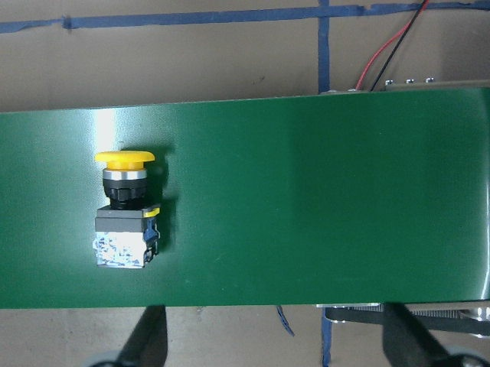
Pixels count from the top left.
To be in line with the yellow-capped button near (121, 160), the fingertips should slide 9.8 cm left.
